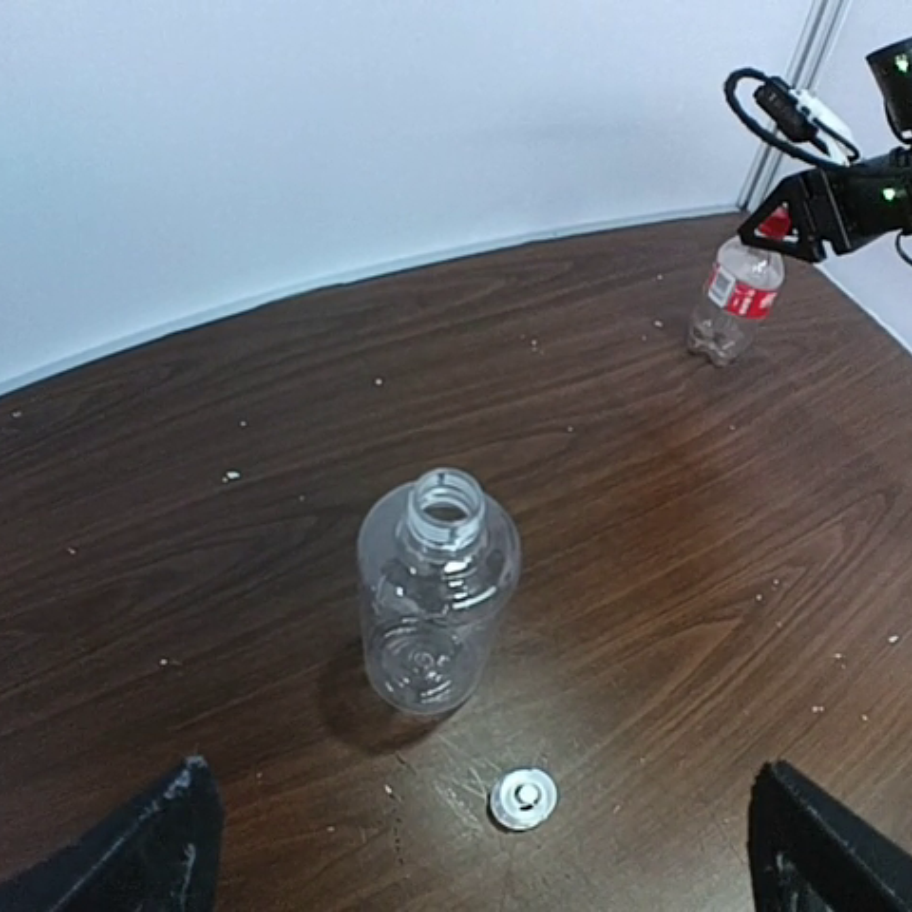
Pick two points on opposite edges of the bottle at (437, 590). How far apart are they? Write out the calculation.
Actual span ≈ 6.1 cm
Edges: (361, 590), (513, 590)
Apparent span = 513 - 361 = 152 px
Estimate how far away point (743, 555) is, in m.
0.439
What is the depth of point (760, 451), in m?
0.507
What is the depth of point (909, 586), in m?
0.440
